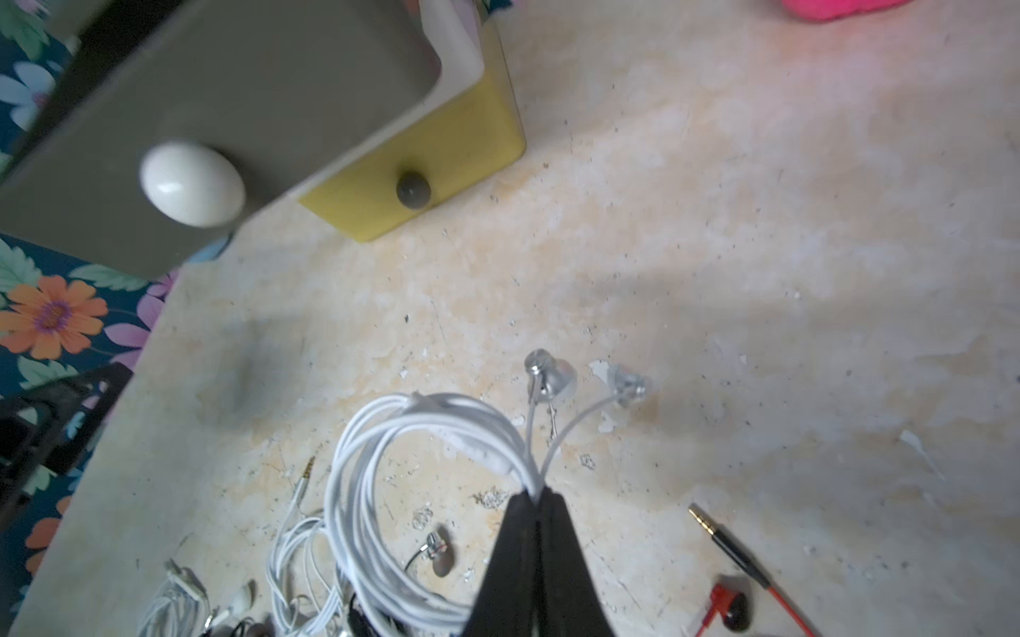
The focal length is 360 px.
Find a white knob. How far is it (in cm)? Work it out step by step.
Pixel: (193, 184)
Endpoints: (174, 219), (210, 149)
Apparent span = sqrt((210 - 174)**2 + (219 - 149)**2) = 79 px
Actual span ~ 2.9 cm
Distance = focal length * actual span / apparent span = 360 * 2.9 / 79 = 13.2 cm
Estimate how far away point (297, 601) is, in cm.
25.6
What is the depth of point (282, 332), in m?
0.377
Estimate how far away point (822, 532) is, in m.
0.159
